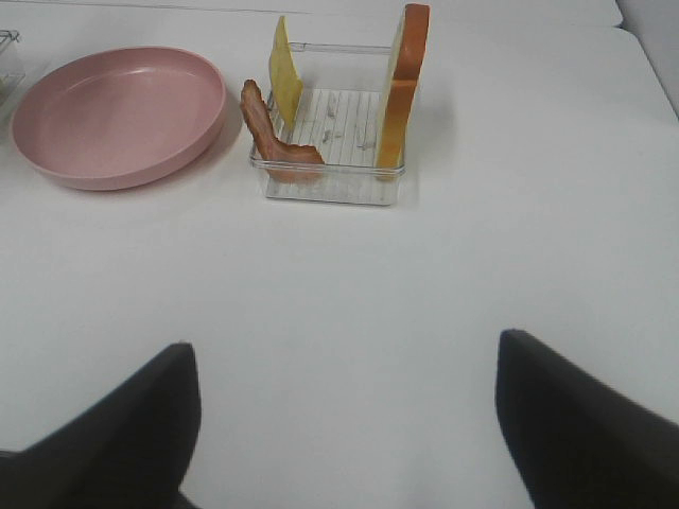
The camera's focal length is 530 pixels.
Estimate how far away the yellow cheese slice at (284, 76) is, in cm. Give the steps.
Actual span: about 9.0 cm
Opposite edges: (275, 30), (294, 121)
Span in the image = sqrt((294 - 275)^2 + (121 - 30)^2) = 93 px
Depth = focal length * actual span / span in the image = 530 * 9.0 / 93 = 51.3 cm
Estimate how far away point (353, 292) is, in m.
0.417
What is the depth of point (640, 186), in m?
0.487
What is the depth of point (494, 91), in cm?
58.1
